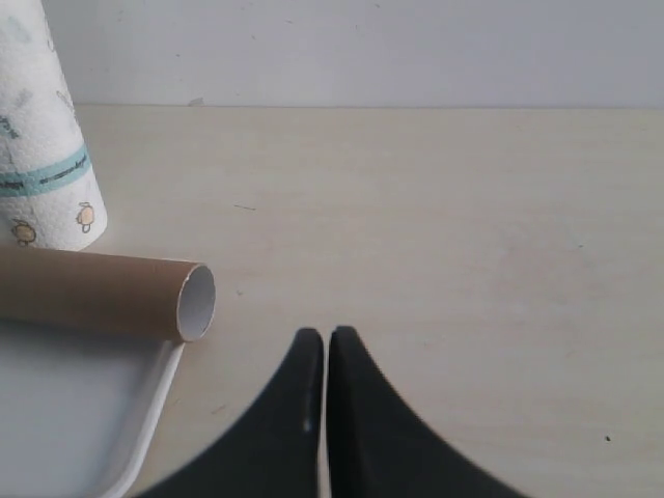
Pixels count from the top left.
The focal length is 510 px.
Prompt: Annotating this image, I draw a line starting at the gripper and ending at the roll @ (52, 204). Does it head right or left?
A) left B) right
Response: A

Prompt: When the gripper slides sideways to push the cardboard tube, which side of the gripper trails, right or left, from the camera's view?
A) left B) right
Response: B

